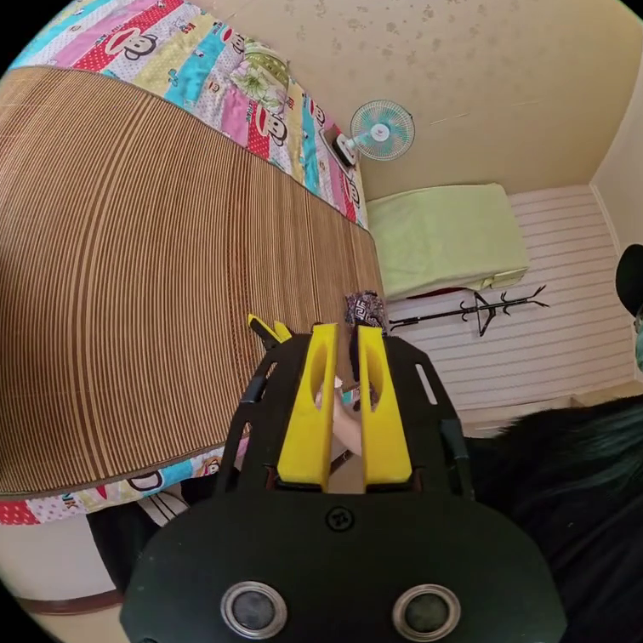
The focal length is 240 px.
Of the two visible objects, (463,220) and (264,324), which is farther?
(463,220)

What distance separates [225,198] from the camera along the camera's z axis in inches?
23.97

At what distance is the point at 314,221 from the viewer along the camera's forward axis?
3.205ft

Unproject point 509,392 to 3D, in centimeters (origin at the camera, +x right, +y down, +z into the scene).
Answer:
(215.7, 81.2, 212.7)

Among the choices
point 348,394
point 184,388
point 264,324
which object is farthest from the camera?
point 348,394

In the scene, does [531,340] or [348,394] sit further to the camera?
[531,340]

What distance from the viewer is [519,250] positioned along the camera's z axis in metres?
1.851

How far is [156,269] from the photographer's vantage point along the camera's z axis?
1.439 feet

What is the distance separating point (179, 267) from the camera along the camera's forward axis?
19.23 inches

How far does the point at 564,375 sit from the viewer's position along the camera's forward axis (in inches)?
69.46

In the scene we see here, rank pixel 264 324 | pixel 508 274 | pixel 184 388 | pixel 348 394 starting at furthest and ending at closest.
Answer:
1. pixel 508 274
2. pixel 348 394
3. pixel 264 324
4. pixel 184 388

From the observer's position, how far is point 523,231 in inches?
79.80

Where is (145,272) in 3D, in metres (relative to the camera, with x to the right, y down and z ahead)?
(-0.363, -0.101, 0.416)

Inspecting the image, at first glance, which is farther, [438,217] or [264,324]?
[438,217]

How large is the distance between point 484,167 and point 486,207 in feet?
1.368

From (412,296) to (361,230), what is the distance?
1.551m

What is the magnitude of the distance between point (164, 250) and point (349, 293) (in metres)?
0.828

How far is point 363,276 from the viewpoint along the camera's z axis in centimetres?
128.8

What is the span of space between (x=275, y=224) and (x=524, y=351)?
2.818 metres

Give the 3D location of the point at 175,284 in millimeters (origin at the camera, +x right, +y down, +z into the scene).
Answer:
(-321, -82, 475)

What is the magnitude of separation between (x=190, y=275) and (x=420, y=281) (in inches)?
85.32

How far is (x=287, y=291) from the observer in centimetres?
77.0

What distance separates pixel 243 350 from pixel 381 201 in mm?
2393
